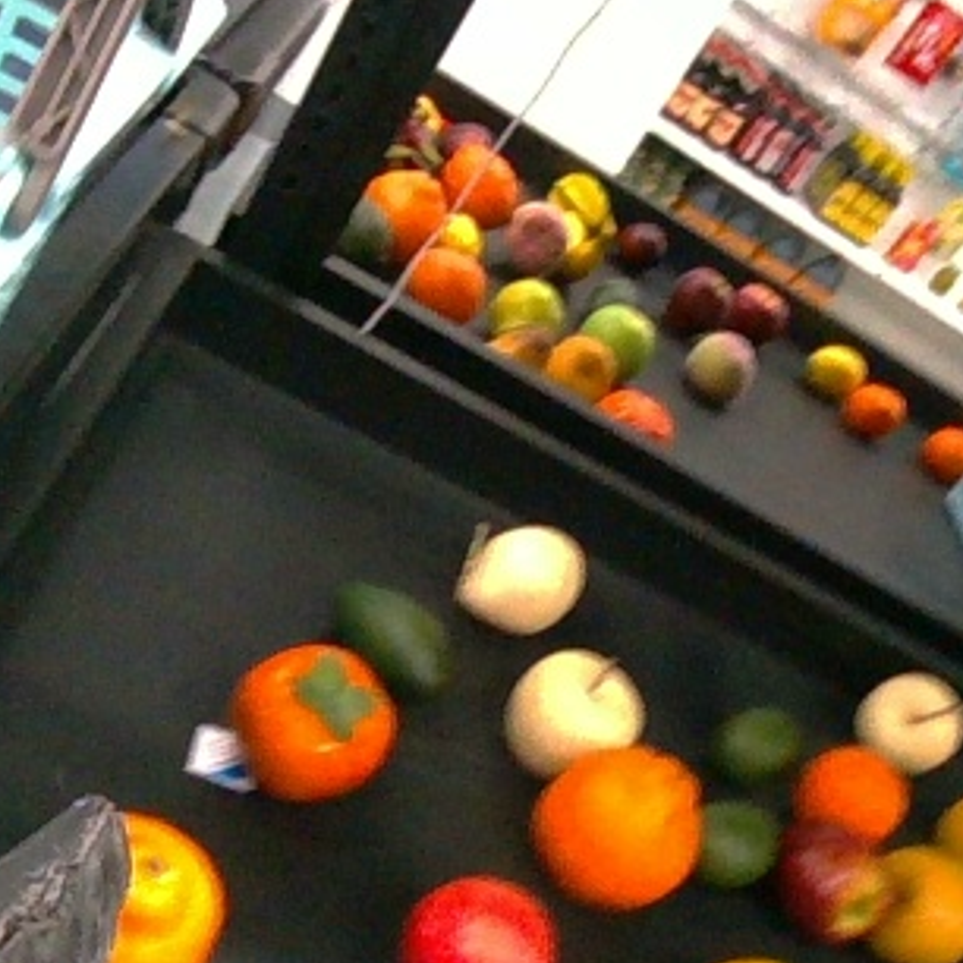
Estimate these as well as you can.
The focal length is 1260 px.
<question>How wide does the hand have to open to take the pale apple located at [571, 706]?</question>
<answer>About 0.086 metres, judging by the image.</answer>
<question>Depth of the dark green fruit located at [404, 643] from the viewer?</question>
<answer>It's 0.773 metres away.</answer>
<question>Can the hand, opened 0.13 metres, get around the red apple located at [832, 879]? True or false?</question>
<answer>True</answer>
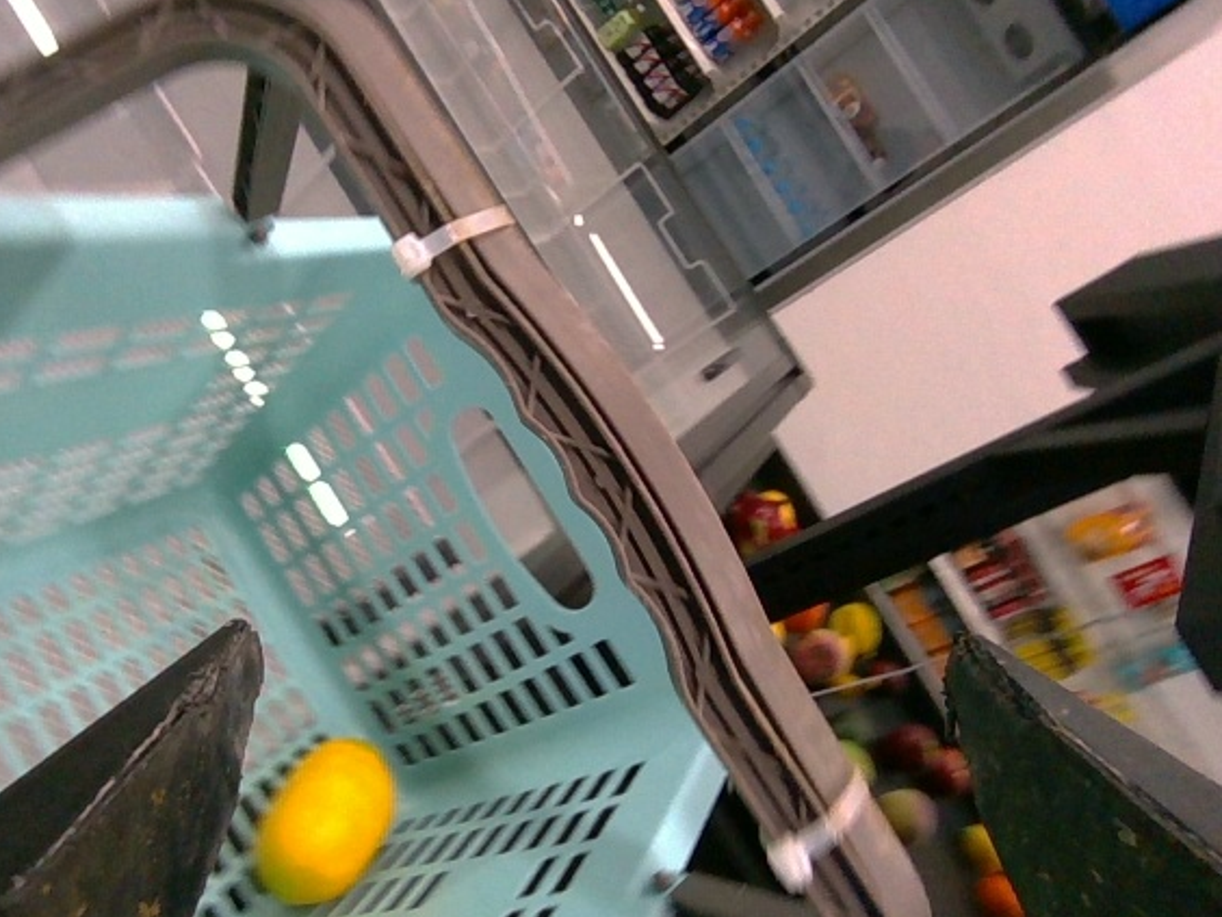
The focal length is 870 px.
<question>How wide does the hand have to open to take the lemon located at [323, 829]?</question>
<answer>About 0.053 metres, judging by the image.</answer>
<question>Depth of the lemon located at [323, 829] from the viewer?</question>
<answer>It's 0.379 metres away.</answer>
